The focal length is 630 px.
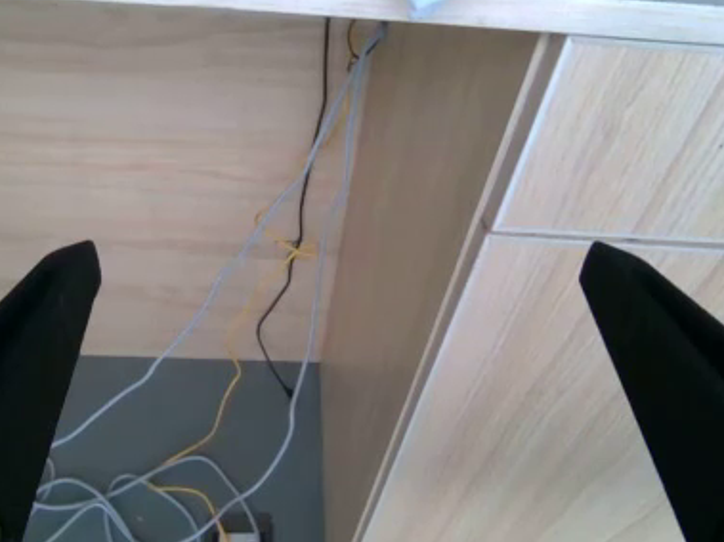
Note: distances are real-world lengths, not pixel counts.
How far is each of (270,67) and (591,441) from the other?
592 millimetres

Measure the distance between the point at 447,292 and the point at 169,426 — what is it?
0.856 meters

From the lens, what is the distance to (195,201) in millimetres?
1003

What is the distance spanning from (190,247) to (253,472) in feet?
1.363

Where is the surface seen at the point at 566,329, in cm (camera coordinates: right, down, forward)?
(14.4, 4.2, 47.3)

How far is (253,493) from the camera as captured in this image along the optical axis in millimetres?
1113

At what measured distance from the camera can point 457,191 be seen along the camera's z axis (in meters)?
0.457

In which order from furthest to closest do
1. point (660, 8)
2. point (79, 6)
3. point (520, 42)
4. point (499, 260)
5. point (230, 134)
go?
point (230, 134)
point (79, 6)
point (499, 260)
point (520, 42)
point (660, 8)

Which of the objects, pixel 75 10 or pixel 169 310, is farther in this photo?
pixel 169 310

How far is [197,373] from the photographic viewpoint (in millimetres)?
1241

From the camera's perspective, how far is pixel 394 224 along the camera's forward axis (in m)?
0.667

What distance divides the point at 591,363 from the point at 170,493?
0.834 metres

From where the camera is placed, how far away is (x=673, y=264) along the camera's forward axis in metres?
0.430

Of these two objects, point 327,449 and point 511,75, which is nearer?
point 511,75

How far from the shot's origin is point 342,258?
1.025m

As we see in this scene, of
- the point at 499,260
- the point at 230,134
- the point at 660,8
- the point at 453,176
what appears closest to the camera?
the point at 660,8

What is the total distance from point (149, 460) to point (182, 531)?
0.141 m

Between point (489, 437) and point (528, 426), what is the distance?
0.035m

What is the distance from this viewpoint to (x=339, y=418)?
0.991 meters

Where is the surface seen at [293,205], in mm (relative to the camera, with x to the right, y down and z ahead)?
(-107, -102, 1016)

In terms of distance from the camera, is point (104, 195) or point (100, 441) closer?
point (104, 195)

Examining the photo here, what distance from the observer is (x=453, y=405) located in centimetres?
54.3

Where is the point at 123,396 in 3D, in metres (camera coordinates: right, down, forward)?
(-0.453, 0.240, 1.194)
